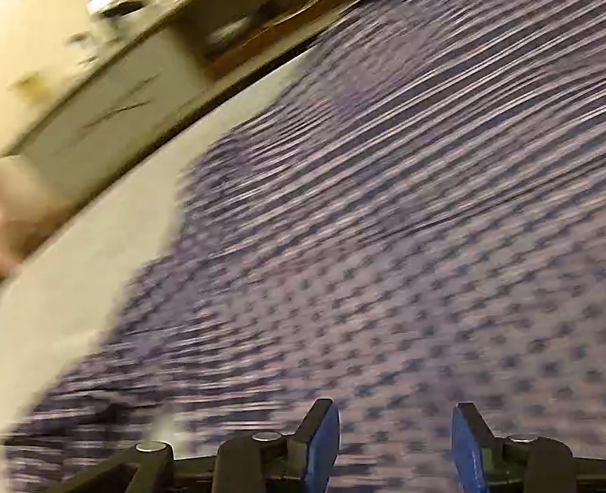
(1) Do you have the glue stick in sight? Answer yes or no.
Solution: No.
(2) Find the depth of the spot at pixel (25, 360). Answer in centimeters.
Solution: 43.6 cm.
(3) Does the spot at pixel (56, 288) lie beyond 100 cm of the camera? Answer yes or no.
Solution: No.
